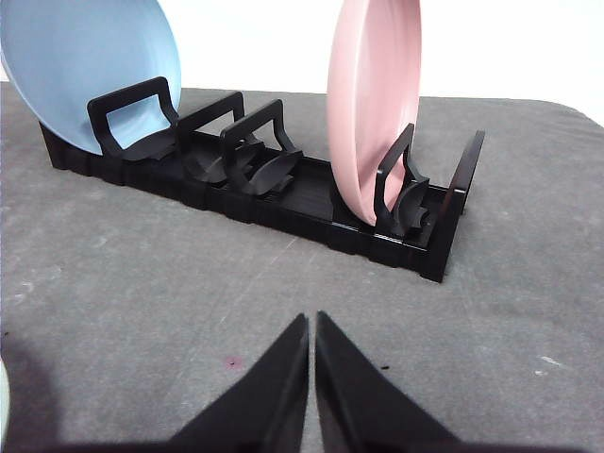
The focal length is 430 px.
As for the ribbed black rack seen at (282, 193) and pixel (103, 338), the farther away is the ribbed black rack seen at (282, 193).
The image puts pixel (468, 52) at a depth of 66.3 cm.
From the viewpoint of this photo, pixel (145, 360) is 25.2 cm away.
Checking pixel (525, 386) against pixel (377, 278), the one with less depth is pixel (525, 386).
